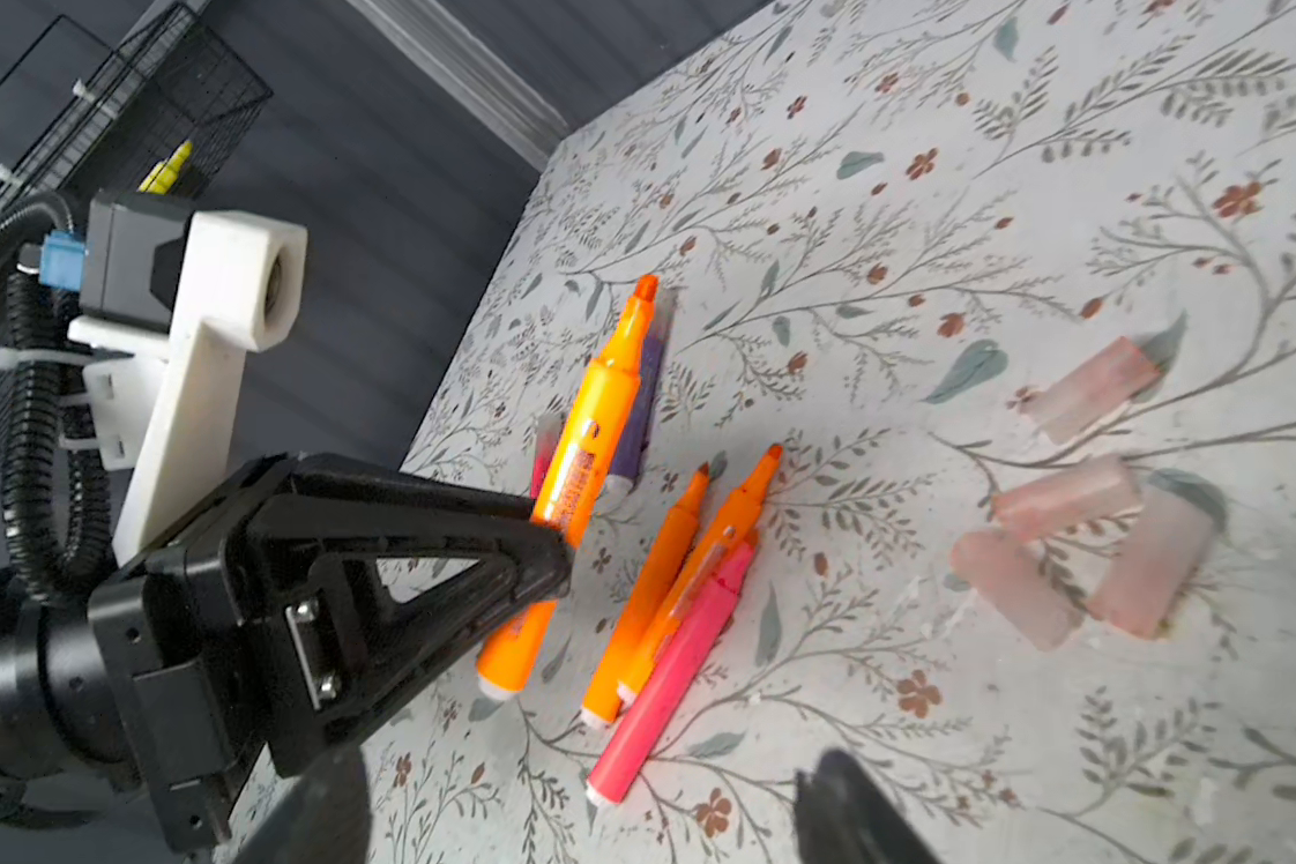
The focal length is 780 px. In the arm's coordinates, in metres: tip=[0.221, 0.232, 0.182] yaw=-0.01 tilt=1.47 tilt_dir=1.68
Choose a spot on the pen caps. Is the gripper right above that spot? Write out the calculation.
Pen caps: at (1079, 514)
Where the gripper would land: below the image
Gap right in the image ≈ 0.044 m
Gap up in the image ≈ 0.113 m
Image right, in the arm's axes = (cos(yaw), sin(yaw)) = (cos(-0.01), sin(-0.01)) = (1.000, -0.010)
Image up, in the arm's axes = (-sin(yaw), cos(yaw)) = (0.010, 1.000)
Move = gap right · image right + gap up · image up = 0.044 · (1.000, -0.010) + 0.113 · (0.010, 1.000) = (0.045, 0.113) m
Goal = tip + move = (0.221, 0.232) + (0.045, 0.113) = (0.266, 0.345) m
Length of the move = √(0.045² + 0.113²) = 0.122 m
Lined up (within 0.02 m)? 0.122 ≥ 0.02, so no
